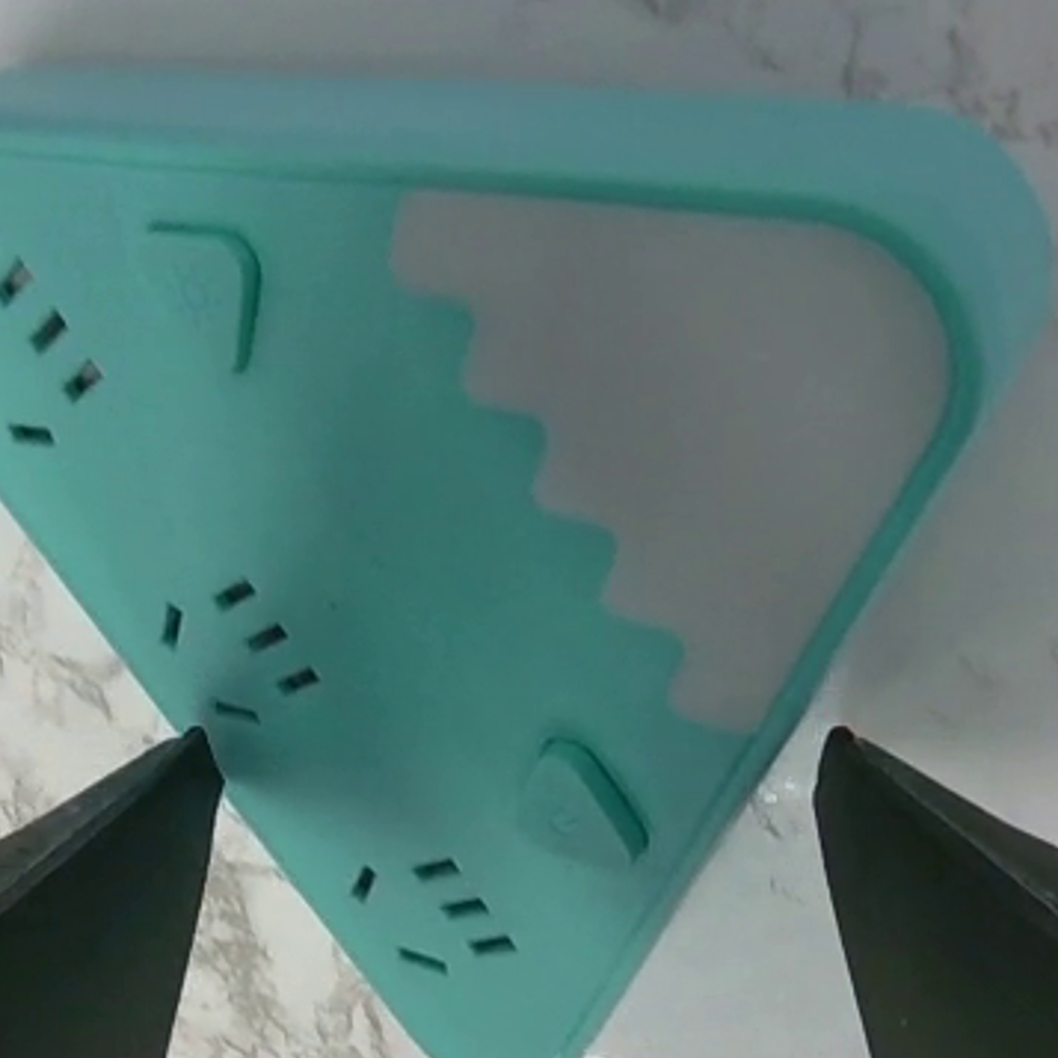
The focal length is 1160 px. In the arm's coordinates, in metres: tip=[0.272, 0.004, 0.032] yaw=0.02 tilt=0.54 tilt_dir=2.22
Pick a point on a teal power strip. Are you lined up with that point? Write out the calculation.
Teal power strip: at (128, 277)
Going straight down, the gripper lands at: (513, 766)
Gap right in the image: about -0.034 m
Gap up in the image: about 0.063 m
Image right, in the arm's axes = (cos(yaw), sin(yaw)) = (cos(0.02), sin(0.02)) = (1.000, 0.020)
Image up, in the arm's axes = (-sin(yaw), cos(yaw)) = (-0.020, 1.000)
Move = gap right * image right + gap up * image up = -0.034 * (1.000, 0.020) + 0.063 * (-0.020, 1.000) = (-0.035, 0.062) m
New position = tip + move = (0.272, 0.004) + (-0.035, 0.062) = (0.237, 0.066) m
Length of the move = sqrt((-0.035)^2 + 0.062^2) = 0.071 m
Lined up (within 0.02 m)? 0.071 >= 0.02, so no
